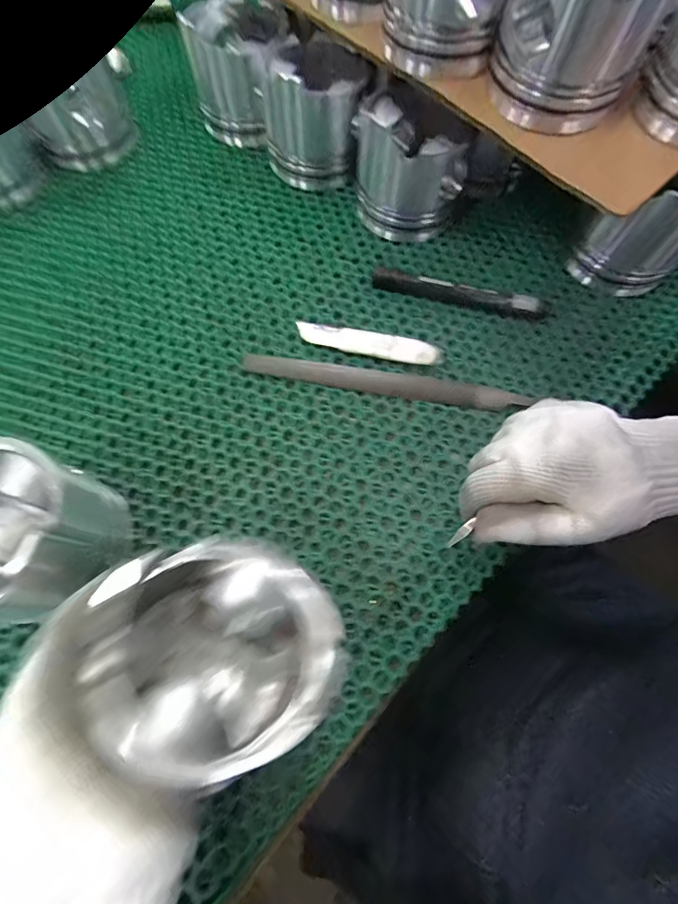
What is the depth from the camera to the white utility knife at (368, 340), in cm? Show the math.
Edge pixels: (298, 332), (441, 357)
True size across the line of sight ≈ 11.5 cm
Apparent size = √((441 - 298)² + (357 - 332)²) = 145 px
Focal length ≈ 420 px
Depth = focal length · true size / apparent size = 420 · 11.5 / 145 = 33.3 cm
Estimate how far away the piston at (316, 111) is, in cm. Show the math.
Edge pixels: (316, 32), (316, 192)
True size across the line of sight ≈ 14.9 cm
Apparent size = 192 - 32 = 160 px
Depth = focal length · true size / apparent size = 420 · 14.9 / 160 = 39.1 cm
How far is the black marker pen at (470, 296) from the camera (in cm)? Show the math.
Edge pixels: (372, 278), (547, 313)
True size across the line of sight ≈ 14.9 cm
Apparent size = √((547 - 372)² + (313 - 278)²) = 178 px
Depth = focal length · true size / apparent size = 420 · 14.9 / 178 = 35.2 cm
